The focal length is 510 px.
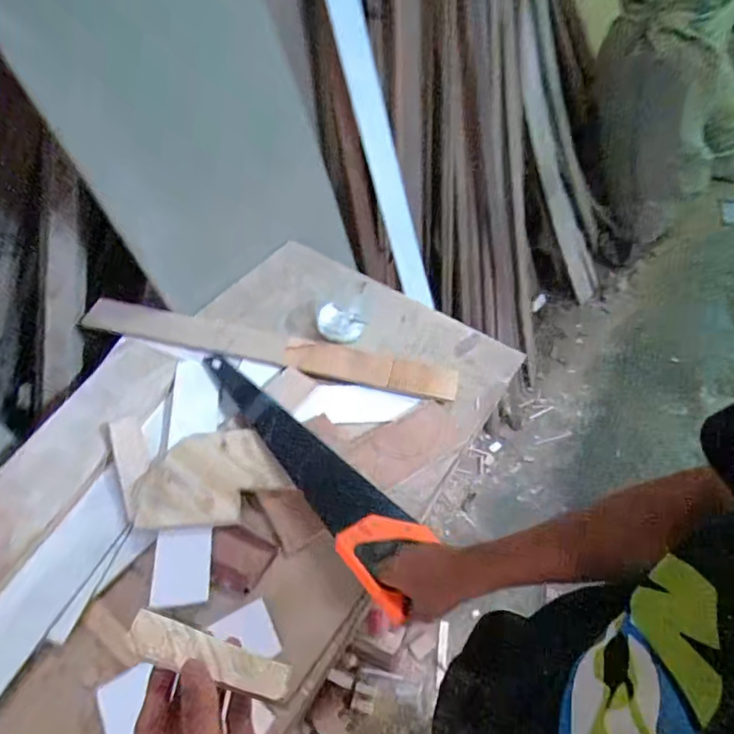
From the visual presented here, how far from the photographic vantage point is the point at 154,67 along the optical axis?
888mm

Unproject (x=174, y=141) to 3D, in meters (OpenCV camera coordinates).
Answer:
(-0.376, -0.440, 1.000)

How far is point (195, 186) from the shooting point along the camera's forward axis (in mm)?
1094

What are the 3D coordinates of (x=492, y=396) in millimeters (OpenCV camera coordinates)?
(209, 49, 857)

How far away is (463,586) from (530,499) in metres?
1.156

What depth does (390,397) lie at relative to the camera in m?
0.842

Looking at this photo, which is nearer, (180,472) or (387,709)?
(180,472)

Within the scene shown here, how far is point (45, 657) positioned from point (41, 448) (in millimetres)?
269

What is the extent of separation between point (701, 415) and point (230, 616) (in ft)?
5.746

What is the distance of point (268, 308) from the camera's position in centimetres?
101.9

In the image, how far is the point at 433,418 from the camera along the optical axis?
82.1 cm

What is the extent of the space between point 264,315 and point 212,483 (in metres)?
0.406

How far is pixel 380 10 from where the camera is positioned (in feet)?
3.358

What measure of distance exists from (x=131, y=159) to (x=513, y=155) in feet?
3.323

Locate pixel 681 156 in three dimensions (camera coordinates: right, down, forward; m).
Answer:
(1.281, -0.856, 2.089)

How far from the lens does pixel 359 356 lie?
873 mm

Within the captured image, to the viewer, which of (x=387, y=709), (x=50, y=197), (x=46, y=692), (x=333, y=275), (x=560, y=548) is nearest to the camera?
(x=560, y=548)

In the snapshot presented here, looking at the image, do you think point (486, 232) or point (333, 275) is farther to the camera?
point (486, 232)

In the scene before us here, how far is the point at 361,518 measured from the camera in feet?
2.173

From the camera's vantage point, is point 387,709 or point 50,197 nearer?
point 50,197

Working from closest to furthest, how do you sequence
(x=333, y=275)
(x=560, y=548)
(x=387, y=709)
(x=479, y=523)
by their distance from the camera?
(x=560, y=548) < (x=333, y=275) < (x=387, y=709) < (x=479, y=523)

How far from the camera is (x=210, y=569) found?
66.4 cm

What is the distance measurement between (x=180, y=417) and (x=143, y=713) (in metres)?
0.509
